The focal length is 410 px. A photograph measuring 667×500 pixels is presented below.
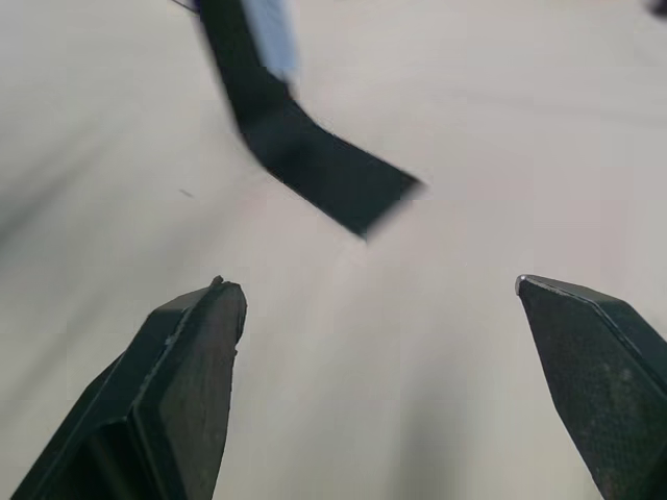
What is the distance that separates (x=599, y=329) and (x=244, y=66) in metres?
0.237

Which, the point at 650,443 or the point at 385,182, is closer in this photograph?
the point at 650,443

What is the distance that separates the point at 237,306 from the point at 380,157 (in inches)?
7.44

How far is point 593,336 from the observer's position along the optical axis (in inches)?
2.81

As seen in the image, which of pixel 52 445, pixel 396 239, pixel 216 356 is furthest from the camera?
pixel 396 239

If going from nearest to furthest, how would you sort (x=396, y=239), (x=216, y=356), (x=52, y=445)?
(x=52, y=445) → (x=216, y=356) → (x=396, y=239)

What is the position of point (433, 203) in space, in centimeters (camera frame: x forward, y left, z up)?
(23.7, -5.7, 2.5)

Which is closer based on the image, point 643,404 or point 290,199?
point 643,404

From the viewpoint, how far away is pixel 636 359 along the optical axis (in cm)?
6.2

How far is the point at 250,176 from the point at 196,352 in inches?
8.52

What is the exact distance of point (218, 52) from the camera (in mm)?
233

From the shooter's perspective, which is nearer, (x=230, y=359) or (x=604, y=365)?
(x=604, y=365)

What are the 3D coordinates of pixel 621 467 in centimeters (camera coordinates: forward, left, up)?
(6.5, -4.6, -3.5)

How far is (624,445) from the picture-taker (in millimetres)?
64

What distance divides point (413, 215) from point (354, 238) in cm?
3.6

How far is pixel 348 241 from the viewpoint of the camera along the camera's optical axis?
229mm

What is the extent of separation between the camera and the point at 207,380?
74 mm

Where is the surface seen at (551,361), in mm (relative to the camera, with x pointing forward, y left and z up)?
(86, -46, -24)

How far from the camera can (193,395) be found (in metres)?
0.067

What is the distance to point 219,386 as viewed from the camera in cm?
8.2

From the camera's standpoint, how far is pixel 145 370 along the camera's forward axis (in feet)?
0.200

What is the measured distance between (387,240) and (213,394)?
16.0 centimetres

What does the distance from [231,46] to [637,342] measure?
9.44 inches
